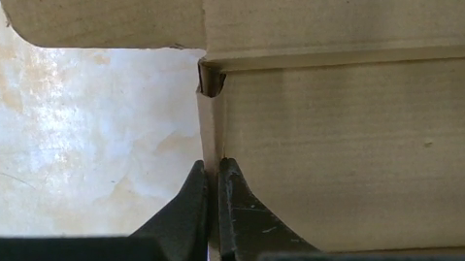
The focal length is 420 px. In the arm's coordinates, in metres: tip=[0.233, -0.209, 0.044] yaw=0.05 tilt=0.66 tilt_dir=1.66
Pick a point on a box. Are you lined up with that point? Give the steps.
Box: pixel (397, 8)
Going straight down, the gripper lands at: (219, 144)
Offset right in the picture ≈ 0.052 m
Offset up in the picture ≈ 0.055 m
Picture right, in the arm's axes = (cos(yaw), sin(yaw)) = (cos(0.05), sin(0.05)) = (0.999, 0.050)
Picture up, in the arm's axes = (-sin(yaw), cos(yaw)) = (-0.050, 0.999)
Move = offset right × picture right + offset up × picture up = 0.052 × (0.999, 0.050) + 0.055 × (-0.050, 0.999) = (0.049, 0.058) m
New position = tip + move = (0.233, -0.209) + (0.049, 0.058) = (0.282, -0.151) m
Length of the move = √(0.049² + 0.058²) = 0.076 m
Lined up (within 0.02 m)? 0.076 ≥ 0.02, so no
